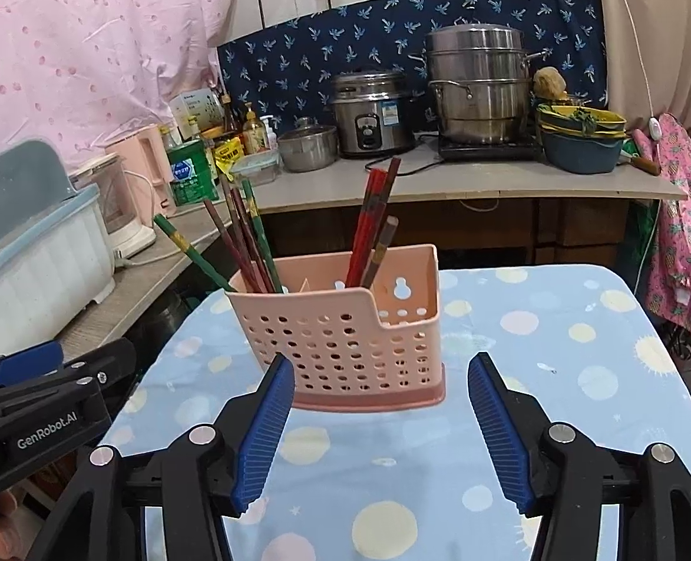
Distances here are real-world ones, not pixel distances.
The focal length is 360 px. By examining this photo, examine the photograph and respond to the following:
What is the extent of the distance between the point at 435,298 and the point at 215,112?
1.294 meters

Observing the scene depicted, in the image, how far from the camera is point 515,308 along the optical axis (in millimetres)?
430

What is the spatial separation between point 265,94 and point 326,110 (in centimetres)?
26.0

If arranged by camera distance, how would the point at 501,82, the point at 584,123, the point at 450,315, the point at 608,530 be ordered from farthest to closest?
the point at 501,82
the point at 584,123
the point at 450,315
the point at 608,530

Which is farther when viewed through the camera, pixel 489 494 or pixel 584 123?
pixel 584 123

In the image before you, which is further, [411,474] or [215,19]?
[215,19]

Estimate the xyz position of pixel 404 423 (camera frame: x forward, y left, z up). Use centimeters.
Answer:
(32.6, -5.4, -13.6)

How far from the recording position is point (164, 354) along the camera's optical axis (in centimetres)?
49.5

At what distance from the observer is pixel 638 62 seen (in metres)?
0.708

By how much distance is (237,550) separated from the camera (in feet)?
0.784

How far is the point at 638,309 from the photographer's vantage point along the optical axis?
36.1cm

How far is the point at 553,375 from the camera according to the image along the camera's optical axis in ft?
1.067

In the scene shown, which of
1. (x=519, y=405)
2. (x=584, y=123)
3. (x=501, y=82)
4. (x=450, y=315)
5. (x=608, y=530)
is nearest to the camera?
(x=519, y=405)

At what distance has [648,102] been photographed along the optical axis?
2.503 feet

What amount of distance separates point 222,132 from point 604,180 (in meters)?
1.207

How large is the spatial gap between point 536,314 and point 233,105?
1.356m

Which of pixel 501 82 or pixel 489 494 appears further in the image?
pixel 501 82

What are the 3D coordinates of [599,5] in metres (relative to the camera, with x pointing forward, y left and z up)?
(0.722, -0.819, 0.928)

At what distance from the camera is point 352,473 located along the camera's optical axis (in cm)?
29.2

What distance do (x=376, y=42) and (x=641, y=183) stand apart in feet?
3.104

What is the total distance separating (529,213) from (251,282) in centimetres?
73.3

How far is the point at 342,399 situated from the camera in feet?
1.152

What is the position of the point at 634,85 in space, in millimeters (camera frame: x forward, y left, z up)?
(758, -900, 624)
